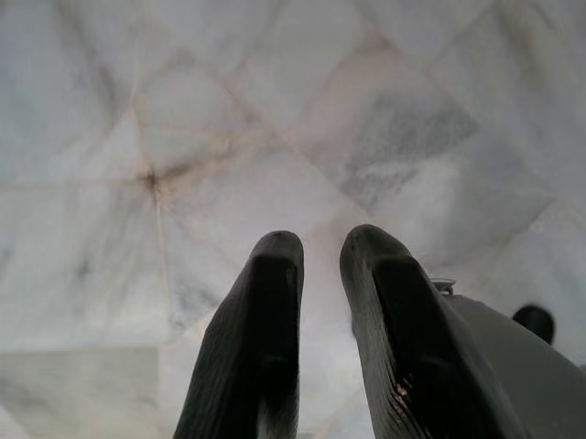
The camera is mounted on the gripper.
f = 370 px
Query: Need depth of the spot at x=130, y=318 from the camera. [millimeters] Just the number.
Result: 701
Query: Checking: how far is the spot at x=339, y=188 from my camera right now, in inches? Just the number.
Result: 25.9
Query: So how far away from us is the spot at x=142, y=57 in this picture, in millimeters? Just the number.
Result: 686
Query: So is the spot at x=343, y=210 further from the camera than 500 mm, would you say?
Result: yes
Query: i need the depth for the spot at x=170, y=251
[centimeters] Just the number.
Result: 68.4
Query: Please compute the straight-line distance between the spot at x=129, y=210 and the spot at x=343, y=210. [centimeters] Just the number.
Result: 39.2
